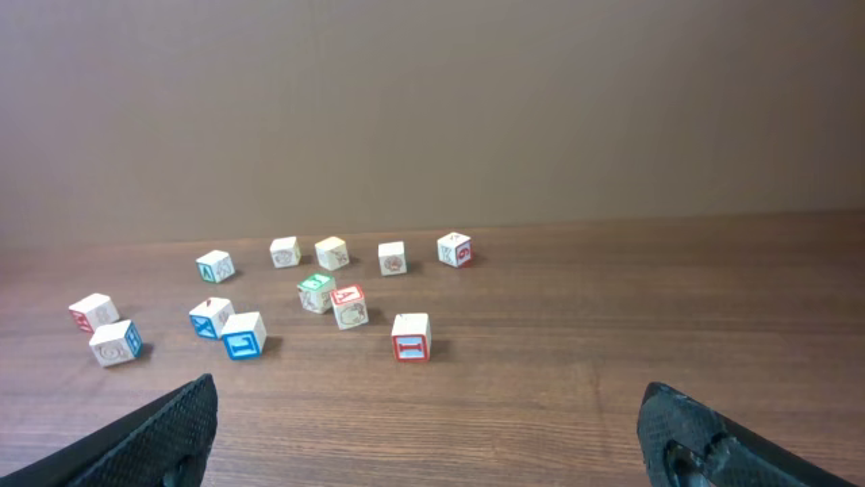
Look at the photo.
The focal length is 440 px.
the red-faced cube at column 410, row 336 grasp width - 0.03 m
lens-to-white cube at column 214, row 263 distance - 0.55 m
